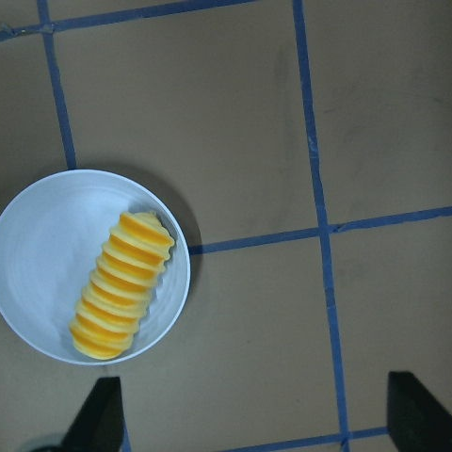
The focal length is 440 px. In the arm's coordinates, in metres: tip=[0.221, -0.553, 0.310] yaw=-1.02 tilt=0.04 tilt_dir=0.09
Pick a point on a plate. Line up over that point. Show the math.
Plate: pixel (49, 234)
Spot straight below the gripper: (227, 257)
Error right in the image ≈ -0.187 m
Error up in the image ≈ 0.029 m
Image right, in the arm's axes = (cos(yaw), sin(yaw)) = (cos(-1.02), sin(-1.02)) = (0.523, -0.852)
Image up, in the arm's axes = (-sin(yaw), cos(yaw)) = (0.852, 0.523)
Move = error right × image right + error up × image up = -0.187 × (0.523, -0.852) + 0.029 × (0.852, 0.523) = (-0.073, 0.174) m
Goal = tip + move = (0.221, -0.553) + (-0.073, 0.174) = (0.148, -0.379) m
Distance to move = √((-0.073)² + 0.174²) = 0.189 m
Already lined up (within 0.02 m)? 0.189 ≥ 0.02, so no
